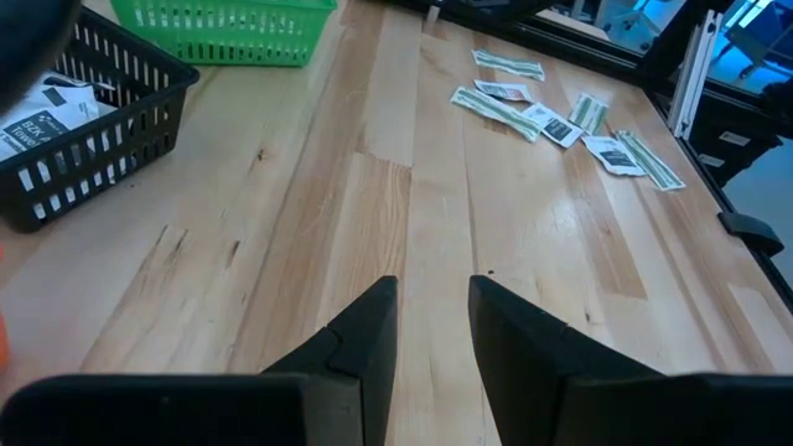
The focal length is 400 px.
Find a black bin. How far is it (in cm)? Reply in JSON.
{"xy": [58, 174], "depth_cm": 17.4}
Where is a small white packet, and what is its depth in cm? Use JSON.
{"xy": [513, 92], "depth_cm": 42.7}
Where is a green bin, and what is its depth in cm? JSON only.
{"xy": [211, 31], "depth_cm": 28.5}
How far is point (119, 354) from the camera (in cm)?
16.6
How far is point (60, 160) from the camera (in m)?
0.170
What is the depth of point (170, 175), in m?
0.233
